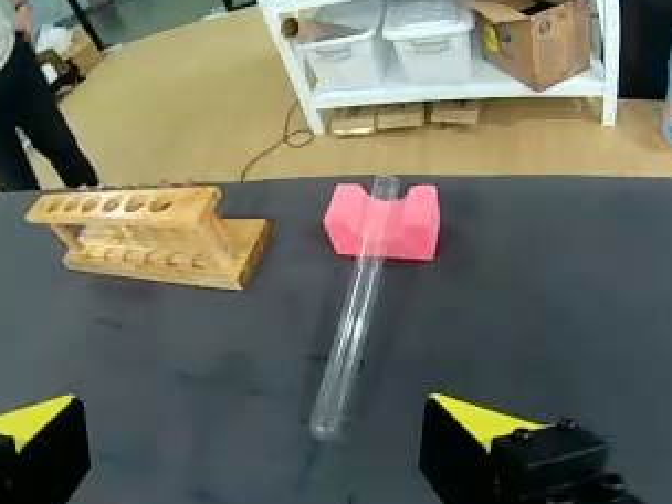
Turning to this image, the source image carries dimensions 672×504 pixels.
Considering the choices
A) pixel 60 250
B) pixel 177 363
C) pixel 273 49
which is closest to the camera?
pixel 177 363

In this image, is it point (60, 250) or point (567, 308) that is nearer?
point (567, 308)

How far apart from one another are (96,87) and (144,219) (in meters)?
3.60

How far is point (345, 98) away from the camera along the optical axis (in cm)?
167.7

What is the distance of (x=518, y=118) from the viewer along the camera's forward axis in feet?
5.17

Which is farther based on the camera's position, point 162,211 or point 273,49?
point 273,49

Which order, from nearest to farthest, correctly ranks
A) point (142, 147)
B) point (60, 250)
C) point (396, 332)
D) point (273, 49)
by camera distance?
point (396, 332), point (60, 250), point (142, 147), point (273, 49)

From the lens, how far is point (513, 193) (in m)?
0.37

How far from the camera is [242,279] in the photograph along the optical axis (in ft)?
1.23

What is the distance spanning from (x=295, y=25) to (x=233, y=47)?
59.32 inches

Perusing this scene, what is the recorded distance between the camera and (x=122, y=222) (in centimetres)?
34.7

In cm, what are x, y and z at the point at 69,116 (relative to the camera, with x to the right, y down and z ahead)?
(-198.7, -103.7, 301.3)

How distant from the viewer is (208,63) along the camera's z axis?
2.72 meters

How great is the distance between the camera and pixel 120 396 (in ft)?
1.11

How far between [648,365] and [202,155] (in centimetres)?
200.5

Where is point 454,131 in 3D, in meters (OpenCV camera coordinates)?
(0.436, -0.429, 1.621)

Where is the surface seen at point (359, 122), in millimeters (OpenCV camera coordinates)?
(97, -501, 1774)

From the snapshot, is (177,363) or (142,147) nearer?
(177,363)

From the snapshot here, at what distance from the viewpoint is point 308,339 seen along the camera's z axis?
1.095 feet

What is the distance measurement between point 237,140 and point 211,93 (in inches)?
23.64

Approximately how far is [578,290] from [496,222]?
0.09 meters

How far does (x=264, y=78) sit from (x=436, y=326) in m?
2.26

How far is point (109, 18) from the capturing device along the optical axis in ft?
11.94
